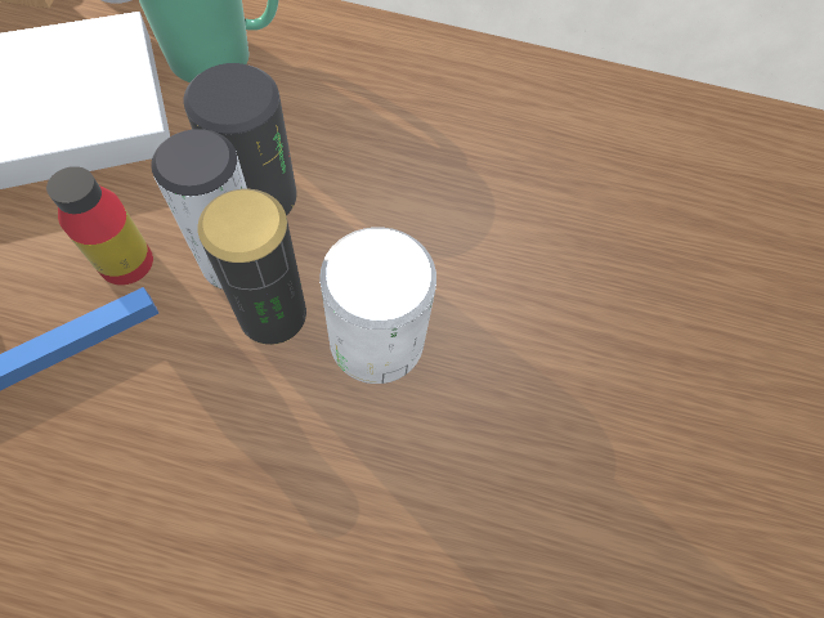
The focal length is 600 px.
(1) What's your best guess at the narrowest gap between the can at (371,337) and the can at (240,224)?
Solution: 2.2 cm
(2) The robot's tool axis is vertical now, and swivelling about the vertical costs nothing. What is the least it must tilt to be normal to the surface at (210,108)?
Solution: 0 degrees
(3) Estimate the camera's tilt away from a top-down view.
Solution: 26 degrees
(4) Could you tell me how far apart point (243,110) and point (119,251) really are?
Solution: 14.3 cm
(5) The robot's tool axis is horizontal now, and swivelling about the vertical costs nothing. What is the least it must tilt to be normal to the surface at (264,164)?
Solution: 0 degrees
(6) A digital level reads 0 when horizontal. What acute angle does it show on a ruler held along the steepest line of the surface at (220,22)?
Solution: 87 degrees
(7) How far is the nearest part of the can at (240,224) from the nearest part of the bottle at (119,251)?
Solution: 8.4 cm
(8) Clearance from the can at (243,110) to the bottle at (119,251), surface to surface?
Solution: 6.7 cm
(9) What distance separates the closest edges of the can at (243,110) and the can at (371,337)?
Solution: 10.1 cm
